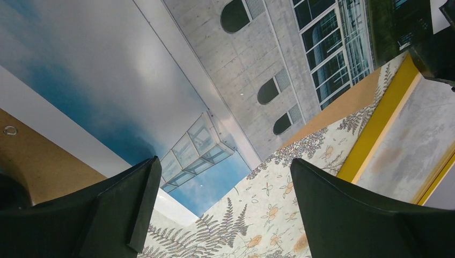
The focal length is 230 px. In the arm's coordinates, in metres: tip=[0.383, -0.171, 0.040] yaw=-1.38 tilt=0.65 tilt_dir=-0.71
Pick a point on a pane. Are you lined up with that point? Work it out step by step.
Pane: at (199, 134)
Going straight down, the gripper lands at: (209, 144)
Gap right in the image ≈ -0.007 m
Gap up in the image ≈ 0.010 m
Image right, in the arm's axes = (cos(yaw), sin(yaw)) = (cos(-1.38), sin(-1.38)) = (0.190, -0.982)
Image up, in the arm's axes = (-sin(yaw), cos(yaw)) = (0.982, 0.190)
Move = gap right × image right + gap up × image up = -0.007 × (0.190, -0.982) + 0.010 × (0.982, 0.190) = (0.008, 0.009) m
New position = tip + move = (0.383, -0.171) + (0.008, 0.009) = (0.391, -0.162) m
Length of the move = √(0.008² + 0.009²) = 0.012 m
Lined up (within 0.02 m)? 0.012 < 0.02, so yes
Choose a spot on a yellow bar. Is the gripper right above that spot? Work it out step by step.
Yellow bar: at (408, 76)
Going straight down, the gripper lands at: (209, 144)
Gap right in the image ≈ 0.241 m
Gap up in the image ≈ 0.021 m
Image right, in the arm's axes = (cos(yaw), sin(yaw)) = (cos(-1.38), sin(-1.38)) = (0.190, -0.982)
Image up, in the arm's axes = (-sin(yaw), cos(yaw)) = (0.982, 0.190)
Move = gap right × image right + gap up × image up = 0.241 × (0.190, -0.982) + 0.021 × (0.982, 0.190) = (0.066, -0.233) m
New position = tip + move = (0.383, -0.171) + (0.066, -0.233) = (0.449, -0.404) m
Length of the move = √(0.066² + (-0.233)²) = 0.242 m
Lined up (within 0.02 m)? 0.242 ≥ 0.02, so no
